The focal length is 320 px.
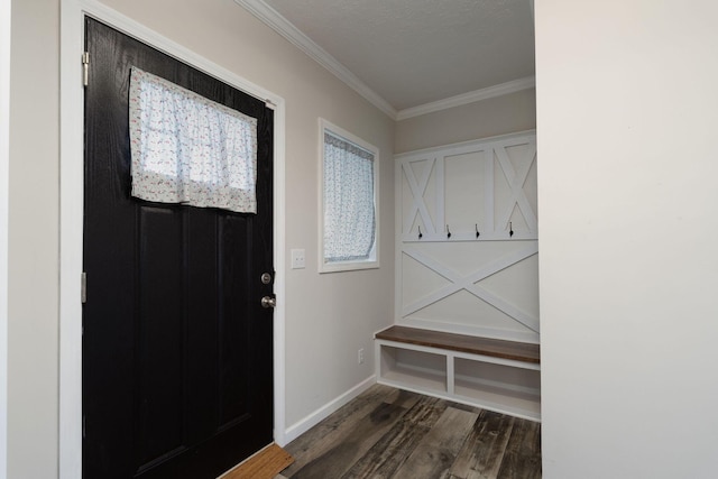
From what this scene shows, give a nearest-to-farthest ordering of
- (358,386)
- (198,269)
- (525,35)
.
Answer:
1. (198,269)
2. (525,35)
3. (358,386)

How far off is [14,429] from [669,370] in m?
2.16

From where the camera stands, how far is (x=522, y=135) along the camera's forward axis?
273 cm

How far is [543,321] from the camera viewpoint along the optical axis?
49.7 inches

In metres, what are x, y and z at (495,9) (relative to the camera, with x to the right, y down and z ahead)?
(0.81, -1.37, 1.90)

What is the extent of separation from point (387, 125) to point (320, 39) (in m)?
1.23

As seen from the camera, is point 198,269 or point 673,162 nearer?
point 673,162

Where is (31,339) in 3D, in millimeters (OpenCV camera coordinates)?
(-1102, 336, 1076)

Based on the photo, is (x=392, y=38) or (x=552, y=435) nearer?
(x=552, y=435)

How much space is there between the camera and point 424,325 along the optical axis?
3125mm

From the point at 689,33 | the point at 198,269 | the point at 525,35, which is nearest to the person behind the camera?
the point at 689,33

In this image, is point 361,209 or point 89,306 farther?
point 361,209

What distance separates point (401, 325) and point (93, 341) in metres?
2.54

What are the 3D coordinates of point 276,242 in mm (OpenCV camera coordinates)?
(-505, 21, 1956)

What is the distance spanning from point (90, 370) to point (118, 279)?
343 mm

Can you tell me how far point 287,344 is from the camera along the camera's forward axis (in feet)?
6.59

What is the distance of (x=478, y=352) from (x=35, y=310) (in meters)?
2.54

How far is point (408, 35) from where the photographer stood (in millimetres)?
2127

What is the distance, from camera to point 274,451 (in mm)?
1876

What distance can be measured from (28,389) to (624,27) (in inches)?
94.7

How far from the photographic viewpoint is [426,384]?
9.46 ft

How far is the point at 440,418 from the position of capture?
7.66ft

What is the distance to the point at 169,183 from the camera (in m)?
1.42
